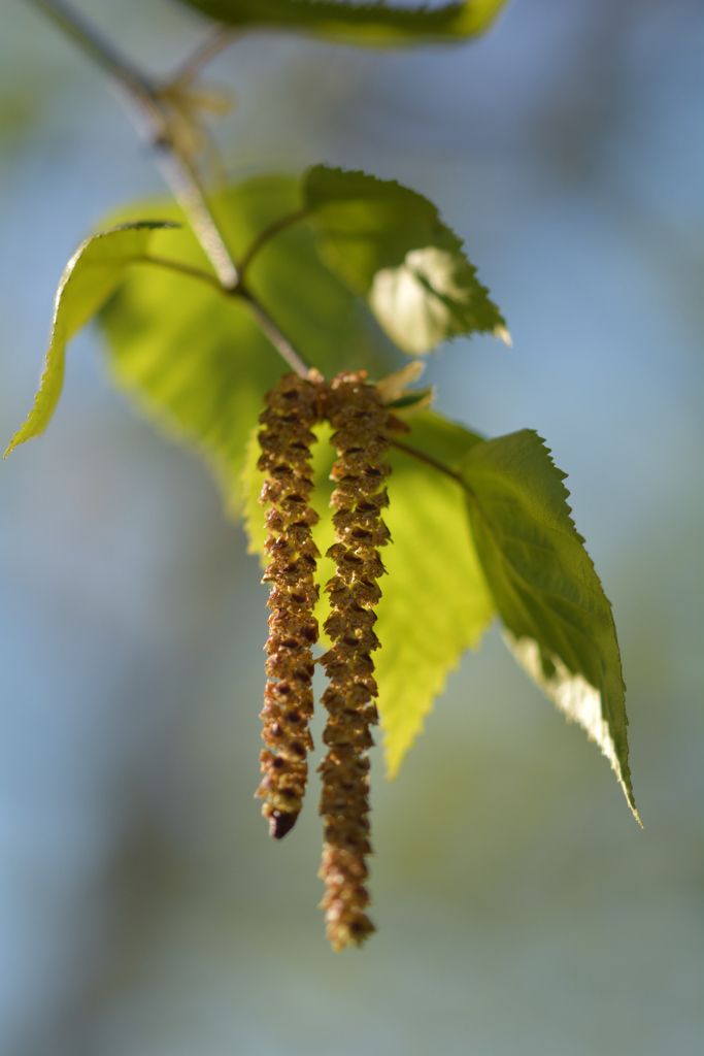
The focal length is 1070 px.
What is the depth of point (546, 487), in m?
0.096
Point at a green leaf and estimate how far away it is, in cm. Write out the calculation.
Location: (546, 587)
Edges: (493, 441), (639, 819)
Apparent span = sqrt((639 - 493)^2 + (819 - 441)^2) = 405 px
Real span ≈ 4.0 cm
Distance = focal length * real span / apparent span = 1070 * 4.0 / 405 = 10.6 cm
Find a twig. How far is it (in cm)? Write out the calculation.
Location: (273, 334)
Edges: (238, 287), (306, 377)
Apparent span = sqrt((306 - 238)^2 + (377 - 287)^2) = 113 px
Real span ≈ 1.3 cm
Distance = focal length * real span / apparent span = 1070 * 1.3 / 113 = 12.3 cm
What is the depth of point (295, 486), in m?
0.098
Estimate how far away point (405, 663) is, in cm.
12.8
